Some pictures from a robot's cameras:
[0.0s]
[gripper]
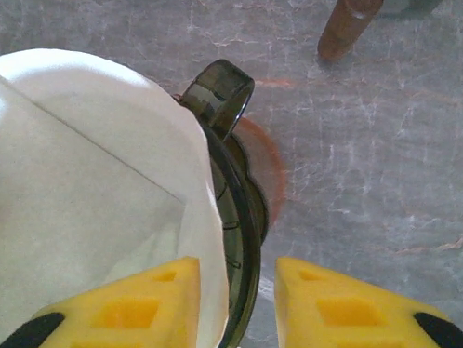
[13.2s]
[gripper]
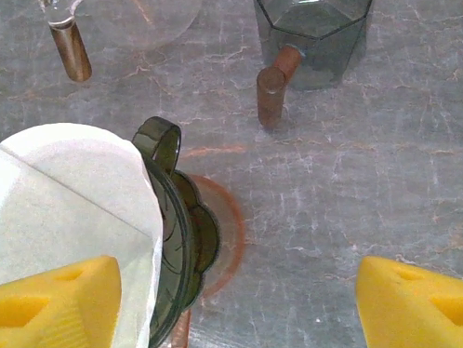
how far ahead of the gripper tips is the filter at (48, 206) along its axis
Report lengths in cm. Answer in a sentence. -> Along the gripper's pointing direction, the filter at (48, 206) lies ahead of the fingertips by 5.8 cm.
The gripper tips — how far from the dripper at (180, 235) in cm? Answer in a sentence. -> The dripper at (180, 235) sits 7.5 cm from the gripper's fingertips.
